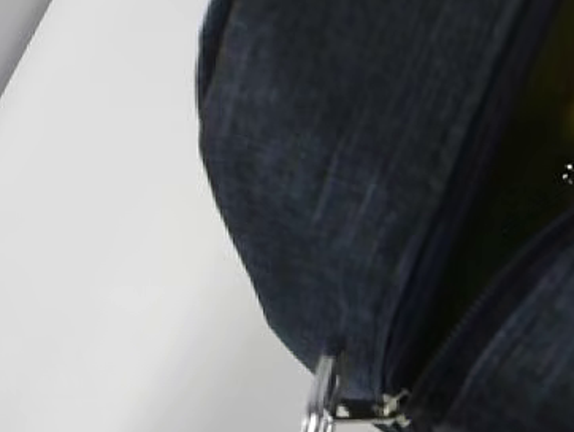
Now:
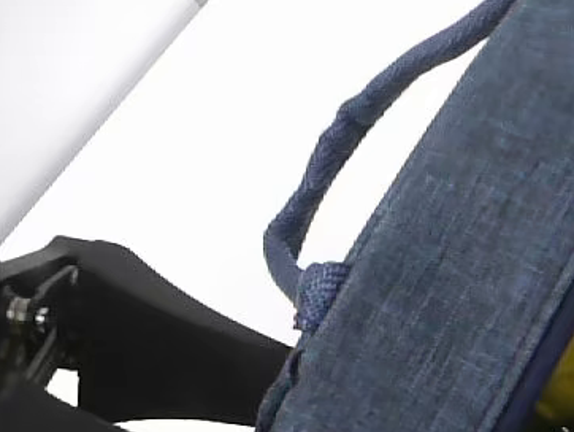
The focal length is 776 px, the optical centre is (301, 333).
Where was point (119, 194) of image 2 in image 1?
[78, 79]
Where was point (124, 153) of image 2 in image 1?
[75, 33]
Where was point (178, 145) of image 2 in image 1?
[129, 9]
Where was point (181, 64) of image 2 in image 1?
out of view
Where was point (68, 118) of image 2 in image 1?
[9, 6]
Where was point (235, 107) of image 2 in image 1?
out of view
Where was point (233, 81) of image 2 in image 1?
out of view
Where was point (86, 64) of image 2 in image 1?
out of view
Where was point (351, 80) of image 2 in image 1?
out of view
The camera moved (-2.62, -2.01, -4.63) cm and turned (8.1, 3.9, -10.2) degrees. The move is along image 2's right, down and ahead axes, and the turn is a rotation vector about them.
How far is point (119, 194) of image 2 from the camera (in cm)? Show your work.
In image 1: (78, 79)
Lens distortion: small
With the camera's turn undone = (78, 79) rotated by (-8.1, -3.9, 10.2) degrees = (68, 153)
Shift in x = 68 - 119 = -51 px
Pixels from centre = 68 - 301 = -233 px
Depth = (focal length * move right - pixels from centre * move ahead) / shift = (776 * (-2.62) - (-233) * (-4.63)) / (-51) = (-2033.12 - 1078.79) / (-51) = -3111.91 / (-51) = 61.0 cm
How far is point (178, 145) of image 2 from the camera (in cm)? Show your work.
In image 1: (129, 9)
Lens distortion: small
With the camera's turn undone = (129, 9) rotated by (-8.1, -3.9, 10.2) degrees = (132, 99)
Shift in x = 132 - 178 = -46 px
Pixels from centre = 132 - 301 = -169 px
Depth = (focal length * move right - pixels from centre * move ahead) / shift = (776 * (-2.62) - (-169) * (-4.63)) / (-46) = (-2033.12 - 782.47) / (-46) = -2815.59 / (-46) = 61.2 cm
